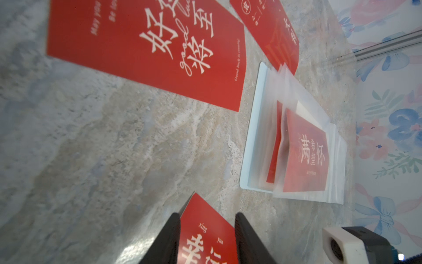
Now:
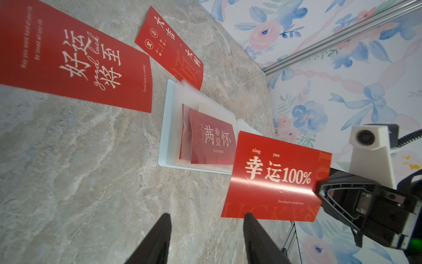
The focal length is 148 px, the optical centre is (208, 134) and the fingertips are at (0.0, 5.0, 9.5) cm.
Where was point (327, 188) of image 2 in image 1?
out of view
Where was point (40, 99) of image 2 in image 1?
[113, 87]
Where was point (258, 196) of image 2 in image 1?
out of view
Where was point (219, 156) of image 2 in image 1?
[311, 179]
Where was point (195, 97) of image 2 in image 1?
[293, 91]
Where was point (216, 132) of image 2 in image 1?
[312, 145]
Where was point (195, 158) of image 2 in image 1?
[289, 183]
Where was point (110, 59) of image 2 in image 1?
[202, 26]
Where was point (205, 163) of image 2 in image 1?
[298, 190]
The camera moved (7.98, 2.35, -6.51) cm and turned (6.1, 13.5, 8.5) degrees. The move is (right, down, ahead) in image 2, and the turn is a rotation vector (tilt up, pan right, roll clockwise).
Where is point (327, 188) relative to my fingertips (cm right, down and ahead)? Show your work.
In image 1: out of view, so can't triangulate
Depth ≈ 19.1 cm
Right of the camera ≈ 15.5 cm
Down from the camera ≈ 6.6 cm
From the fingertips = (right, down, depth) − fingertips = (15.5, 6.6, 19.1) − (0.0, 5.0, 9.5) = (15.5, 1.6, 9.6) cm
Between the fingers? no
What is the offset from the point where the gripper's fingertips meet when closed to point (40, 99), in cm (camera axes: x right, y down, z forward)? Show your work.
In image 1: (113, 87)
Lens distortion: small
Without the rotation = (113, 87) rotated by (-6.1, -13.5, -8.5) degrees = (51, 116)
Parallax in y = 116 − 99 = 17 px
Pixels from centre = 116 − 134 = -18 px
Depth = (focal length × move down − pixels from centre × move ahead) / parallax = (148 × 2.35 − (-18) × (-6.51)) / 17 = (347.8 − 117.18) / 17 = 230.62 / 17 = 13.6 cm
Right of the camera = (x − centre x) × depth / focal length = (40 − 208) × 13.6 / 148 = -15.4 cm
Down from the camera = (y − centre y) × depth / focal length = (99 − 134) × 13.6 / 148 = -3.2 cm
From the fingertips = (right, down, depth) − fingertips = (-15.4, -3.2, 13.6) − (0.0, 5.0, 9.5) = (-15.4, -8.2, 4.1) cm
Between the fingers? no
